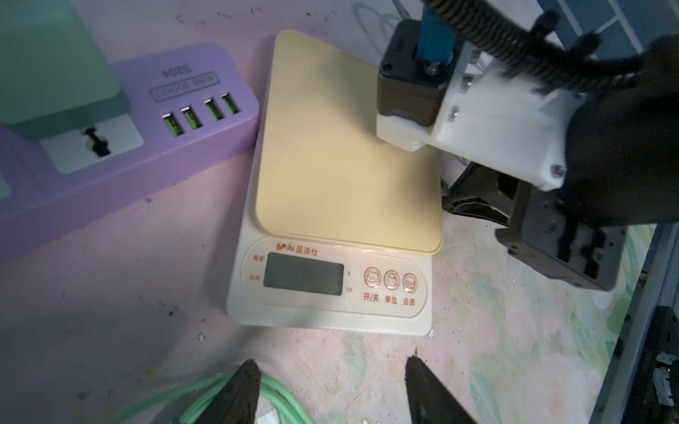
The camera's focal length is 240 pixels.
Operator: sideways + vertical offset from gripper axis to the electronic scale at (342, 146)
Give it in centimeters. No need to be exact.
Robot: right by 1cm, up by 6cm
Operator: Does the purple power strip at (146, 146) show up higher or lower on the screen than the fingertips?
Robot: higher
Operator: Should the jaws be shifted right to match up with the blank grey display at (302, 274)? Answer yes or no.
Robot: no
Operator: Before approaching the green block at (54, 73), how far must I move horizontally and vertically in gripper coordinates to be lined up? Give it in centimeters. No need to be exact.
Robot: left by 10cm, up by 10cm
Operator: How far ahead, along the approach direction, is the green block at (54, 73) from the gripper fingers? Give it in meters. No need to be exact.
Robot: 0.04m
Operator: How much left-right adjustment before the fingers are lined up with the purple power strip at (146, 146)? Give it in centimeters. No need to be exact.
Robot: left by 9cm
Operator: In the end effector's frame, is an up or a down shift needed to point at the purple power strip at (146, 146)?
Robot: up
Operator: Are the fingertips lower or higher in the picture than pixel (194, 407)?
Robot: higher
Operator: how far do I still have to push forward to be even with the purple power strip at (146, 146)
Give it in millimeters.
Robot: 56mm
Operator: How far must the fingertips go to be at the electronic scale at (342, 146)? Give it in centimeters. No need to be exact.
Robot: 12cm
